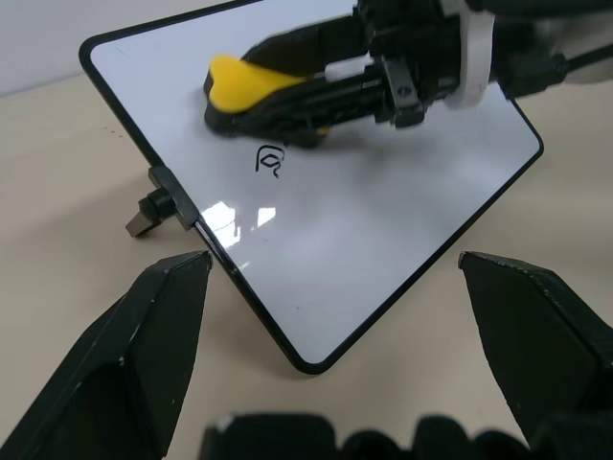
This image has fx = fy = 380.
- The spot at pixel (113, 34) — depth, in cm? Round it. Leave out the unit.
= 19
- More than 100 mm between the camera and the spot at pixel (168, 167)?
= yes
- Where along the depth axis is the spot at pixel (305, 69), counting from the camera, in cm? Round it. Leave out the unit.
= 20
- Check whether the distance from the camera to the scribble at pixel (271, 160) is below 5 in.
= no
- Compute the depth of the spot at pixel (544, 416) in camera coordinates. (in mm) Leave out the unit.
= 69
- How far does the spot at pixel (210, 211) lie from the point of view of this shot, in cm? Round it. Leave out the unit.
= 19
